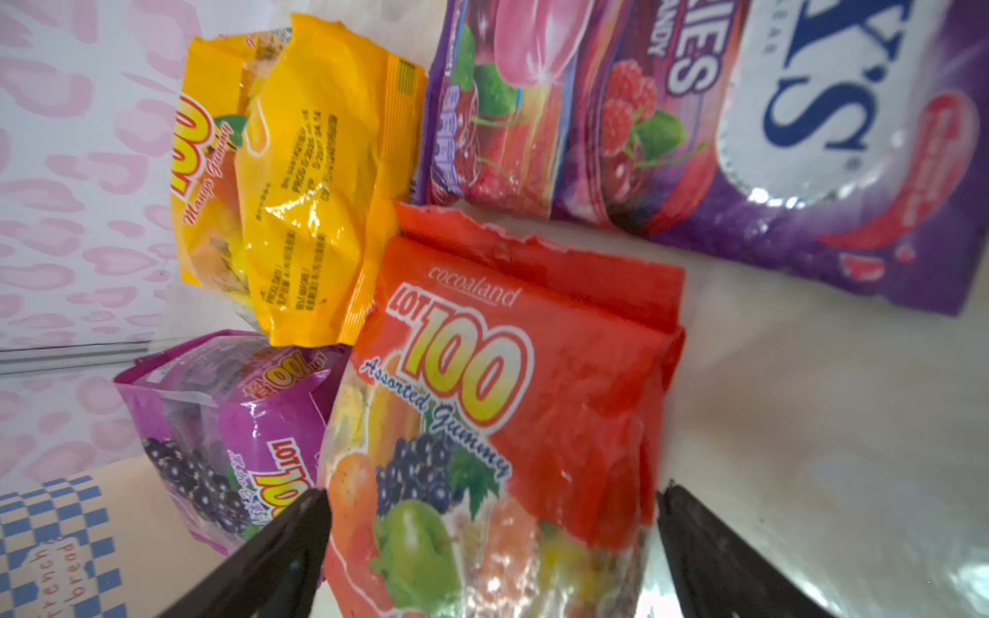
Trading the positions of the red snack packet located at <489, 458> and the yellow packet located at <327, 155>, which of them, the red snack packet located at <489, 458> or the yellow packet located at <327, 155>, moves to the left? the red snack packet
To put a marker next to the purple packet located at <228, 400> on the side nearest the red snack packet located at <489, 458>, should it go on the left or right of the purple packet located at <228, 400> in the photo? right
